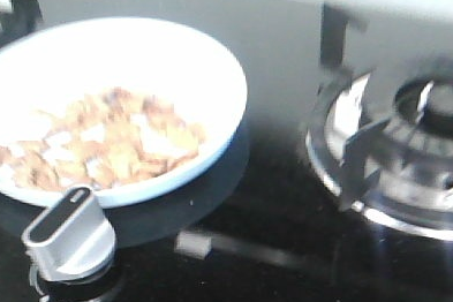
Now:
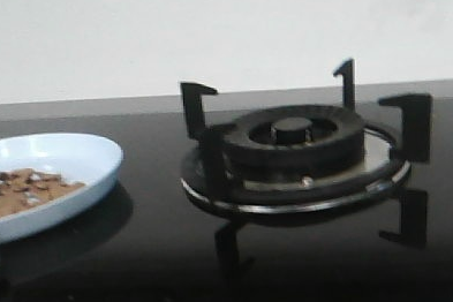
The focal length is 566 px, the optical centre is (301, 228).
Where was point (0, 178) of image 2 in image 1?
[114, 96]
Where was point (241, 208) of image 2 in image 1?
[371, 213]
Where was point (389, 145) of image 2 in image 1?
out of view
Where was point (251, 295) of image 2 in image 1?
out of view
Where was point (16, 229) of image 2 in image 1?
[131, 199]
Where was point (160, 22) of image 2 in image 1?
out of view
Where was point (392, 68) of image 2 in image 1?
out of view
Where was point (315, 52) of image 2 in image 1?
out of view
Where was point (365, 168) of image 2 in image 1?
out of view
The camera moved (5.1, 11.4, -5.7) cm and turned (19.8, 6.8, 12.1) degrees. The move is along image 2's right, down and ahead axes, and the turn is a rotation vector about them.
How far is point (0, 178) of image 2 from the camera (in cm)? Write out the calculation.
Match in image 1: (114, 96)
Lens distortion: small
Corrected for the turn = (114, 96) rotated by (-19.8, -6.8, -12.1) degrees = (34, 343)
Disparity in y = 343 - 178 = 165 px
Pixels from centre = 343 - 228 = 115 px
Depth = (focal length × move down - pixels from centre × move ahead) / disparity = (566 × 11.4 - 115 × (-5.7)) / 165 = (6452.4 - (-655.5)) / 165 = 7107.9 / 165 = 43.1 cm
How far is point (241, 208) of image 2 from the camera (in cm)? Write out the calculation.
Match in image 1: (371, 213)
Lens distortion: small
Corrected for the turn = (371, 213) rotated by (-19.8, -6.8, -12.1) degrees = (322, 405)
Disparity in y = 405 - 208 = 197 px
Pixels from centre = 405 - 228 = 177 px
Depth = (focal length × move down - pixels from centre × move ahead) / disparity = (566 × 11.4 - 177 × (-5.7)) / 197 = (6452.4 - (-1008.9)) / 197 = 7461.3 / 197 = 37.9 cm
